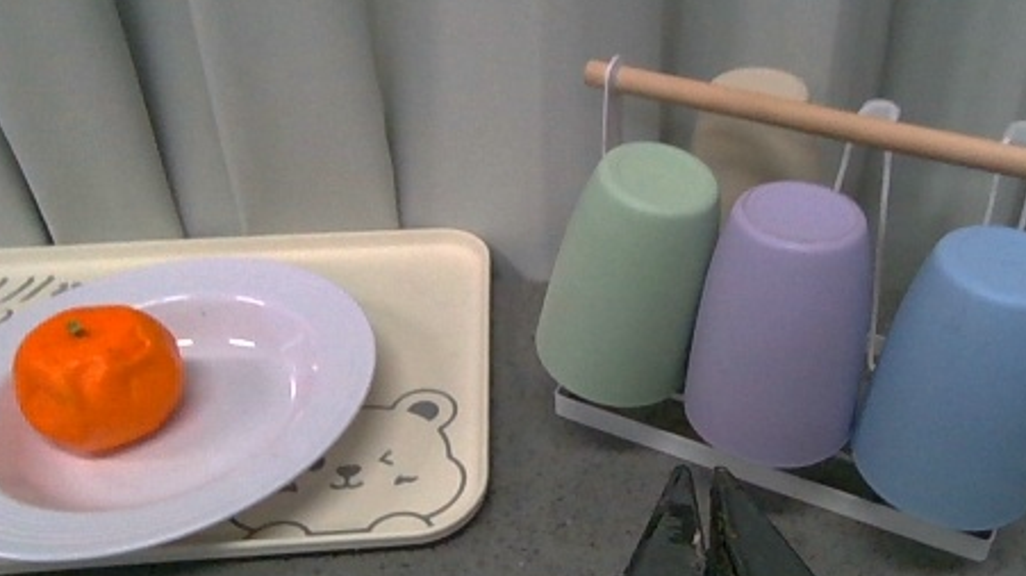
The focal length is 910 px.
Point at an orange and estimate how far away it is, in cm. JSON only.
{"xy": [98, 367], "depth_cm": 43.7}
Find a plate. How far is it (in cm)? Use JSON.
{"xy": [276, 344], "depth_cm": 53.3}
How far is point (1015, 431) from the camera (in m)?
0.340
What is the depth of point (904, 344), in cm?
35.5
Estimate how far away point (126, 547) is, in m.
0.373
